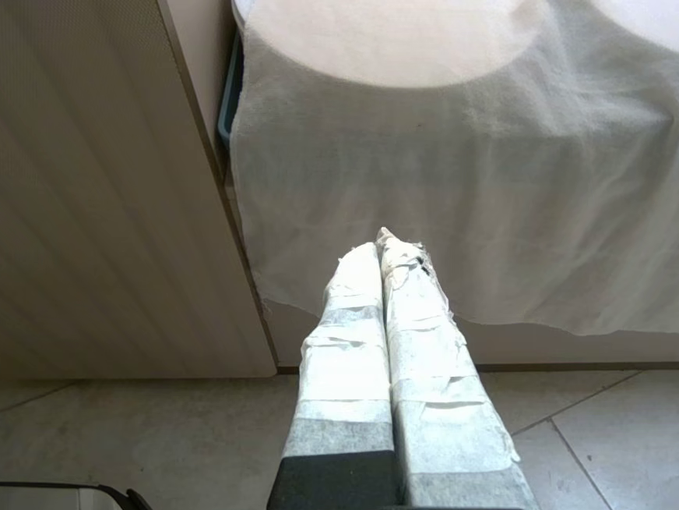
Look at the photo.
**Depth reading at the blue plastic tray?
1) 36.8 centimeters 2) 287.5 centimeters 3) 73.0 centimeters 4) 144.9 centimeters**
1) 36.8 centimeters

